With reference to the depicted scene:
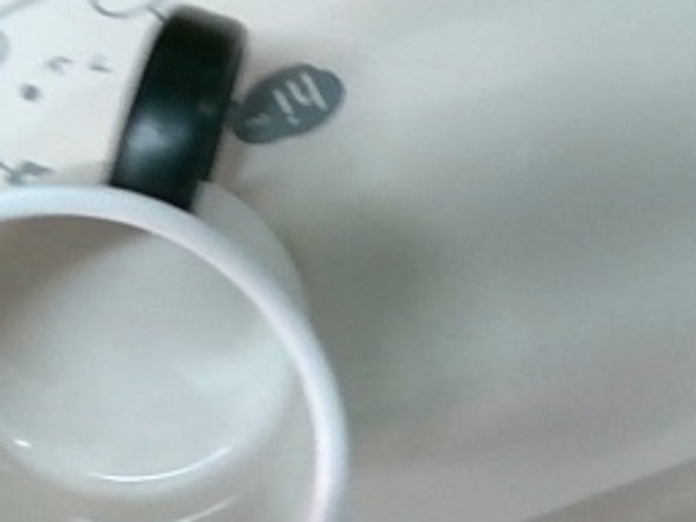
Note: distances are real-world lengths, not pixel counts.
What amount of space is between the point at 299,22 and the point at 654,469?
14.7cm

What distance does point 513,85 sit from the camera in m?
0.255

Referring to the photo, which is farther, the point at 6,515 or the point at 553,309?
the point at 553,309

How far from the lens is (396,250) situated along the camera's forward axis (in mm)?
259

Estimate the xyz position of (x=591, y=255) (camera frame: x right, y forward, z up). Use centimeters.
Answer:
(6.1, 26.4, 0.1)

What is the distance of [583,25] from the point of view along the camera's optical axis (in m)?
0.254

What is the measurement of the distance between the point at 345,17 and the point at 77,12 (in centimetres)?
6.2

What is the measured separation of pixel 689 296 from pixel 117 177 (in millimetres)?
155

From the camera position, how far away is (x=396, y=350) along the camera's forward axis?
0.264 metres

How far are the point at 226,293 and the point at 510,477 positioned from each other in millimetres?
90

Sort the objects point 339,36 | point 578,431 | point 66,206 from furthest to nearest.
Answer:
point 578,431
point 339,36
point 66,206

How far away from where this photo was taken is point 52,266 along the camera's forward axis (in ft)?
0.817

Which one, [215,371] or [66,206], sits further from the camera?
[215,371]

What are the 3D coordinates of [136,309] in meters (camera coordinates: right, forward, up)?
(-0.052, 0.255, -0.012)

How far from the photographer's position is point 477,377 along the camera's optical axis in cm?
26.8

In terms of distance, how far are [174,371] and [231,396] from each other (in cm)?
1.5

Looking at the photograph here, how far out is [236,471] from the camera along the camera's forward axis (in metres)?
0.247

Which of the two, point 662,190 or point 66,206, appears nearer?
point 66,206

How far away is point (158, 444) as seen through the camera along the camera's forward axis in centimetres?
26.1

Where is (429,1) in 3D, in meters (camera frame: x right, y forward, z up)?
(0.019, 0.250, 0.061)

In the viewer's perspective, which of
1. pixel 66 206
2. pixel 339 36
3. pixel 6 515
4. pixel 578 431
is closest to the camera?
pixel 66 206

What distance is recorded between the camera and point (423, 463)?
271mm
